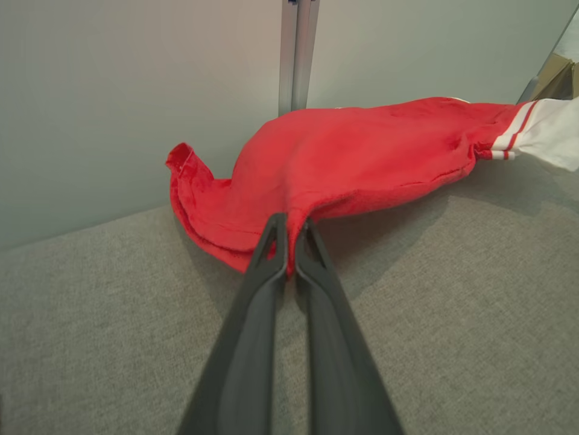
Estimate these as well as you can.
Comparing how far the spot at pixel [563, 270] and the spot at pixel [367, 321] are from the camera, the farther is the spot at pixel [563, 270].
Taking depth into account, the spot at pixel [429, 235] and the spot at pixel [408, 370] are 0.116 meters apart.
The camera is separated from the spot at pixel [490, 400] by 0.171 meters.
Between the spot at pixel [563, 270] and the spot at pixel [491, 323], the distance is 0.098 meters.
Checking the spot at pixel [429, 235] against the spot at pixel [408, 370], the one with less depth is the spot at pixel [408, 370].
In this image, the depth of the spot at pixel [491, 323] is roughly 0.203 meters.
